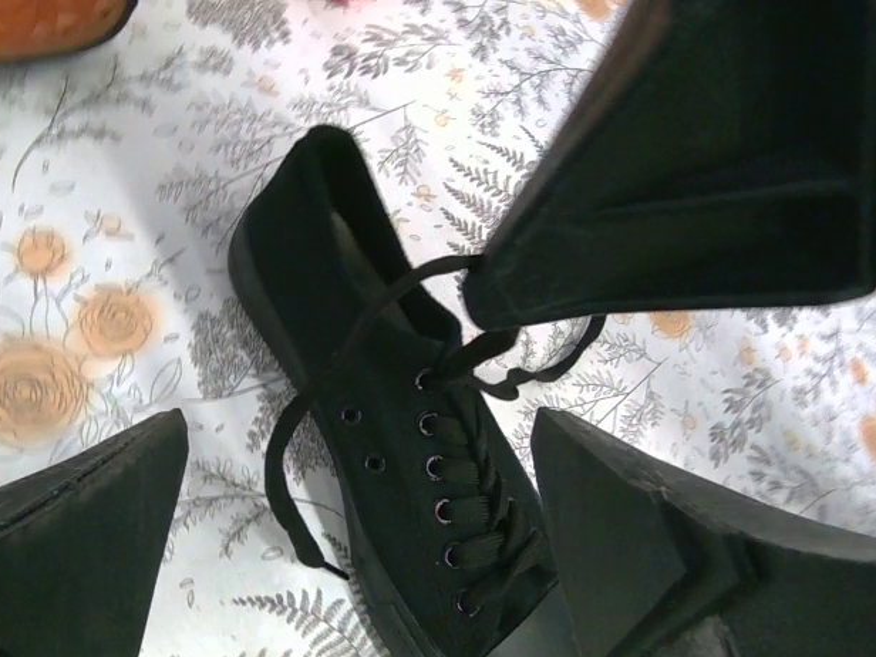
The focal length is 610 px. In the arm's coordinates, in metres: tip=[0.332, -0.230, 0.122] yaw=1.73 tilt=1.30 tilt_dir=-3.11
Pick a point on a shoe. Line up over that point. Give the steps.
Shoe: pixel (363, 337)
Where the gripper would land: (240, 493)
Offset right in the image ≈ 0.026 m
Offset up in the image ≈ 0.048 m
Image right, in the arm's axes = (cos(yaw), sin(yaw)) = (cos(1.73), sin(1.73)) = (-0.159, 0.987)
Image up, in the arm's axes = (-sin(yaw), cos(yaw)) = (-0.987, -0.159)
Move = offset right × image right + offset up × image up = 0.026 × (-0.159, 0.987) + 0.048 × (-0.987, -0.159) = (-0.052, 0.018) m
Goal = tip + move = (0.332, -0.230) + (-0.052, 0.018) = (0.280, -0.212) m
Length of the move = √((-0.052)² + 0.018²) = 0.055 m
Already lined up (within 0.02 m)? 0.055 ≥ 0.02, so no
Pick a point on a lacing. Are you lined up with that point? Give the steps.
Lacing: pixel (505, 548)
Where the gripper would land: (240, 493)
Offset right in the image ≈ 0.090 m
Offset up in the image ≈ -0.021 m
Image right, in the arm's axes = (cos(yaw), sin(yaw)) = (cos(1.73), sin(1.73)) = (-0.159, 0.987)
Image up, in the arm's axes = (-sin(yaw), cos(yaw)) = (-0.987, -0.159)
Move = offset right × image right + offset up × image up = 0.090 × (-0.159, 0.987) + (-0.021) × (-0.987, -0.159) = (0.006, 0.092) m
Goal = tip + move = (0.332, -0.230) + (0.006, 0.092) = (0.338, -0.138) m
Length of the move = √(0.006² + 0.092²) = 0.092 m
Lined up (within 0.02 m)? 0.092 ≥ 0.02, so no
